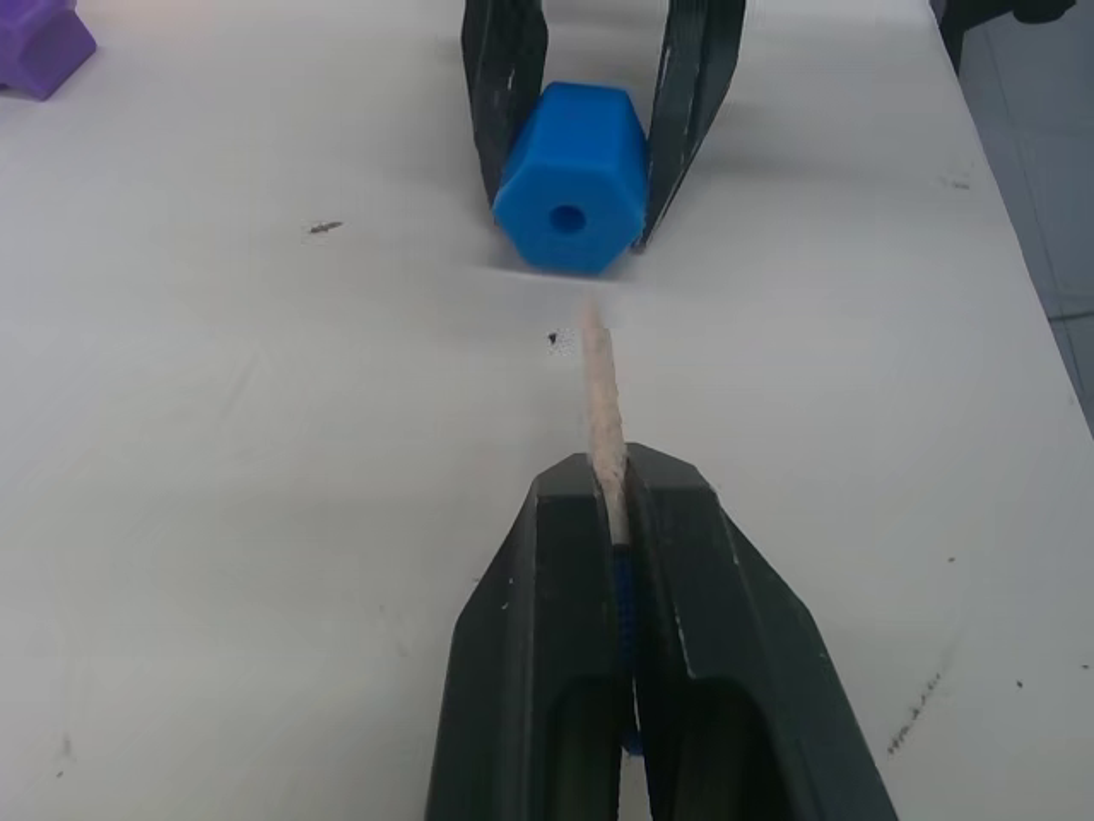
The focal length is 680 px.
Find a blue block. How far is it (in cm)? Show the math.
Location: (571, 195)
Edge pixels: (562, 269), (585, 85)
Size in the image = √((585 − 562)² + (269 − 85)²) = 185 px
Physical size ≈ 3.9 cm
Distance = focal length × physical size / size in the image = 680 × 3.9 / 185 = 14.3 cm
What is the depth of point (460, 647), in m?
0.065
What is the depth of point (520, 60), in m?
0.148
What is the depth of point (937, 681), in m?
0.106
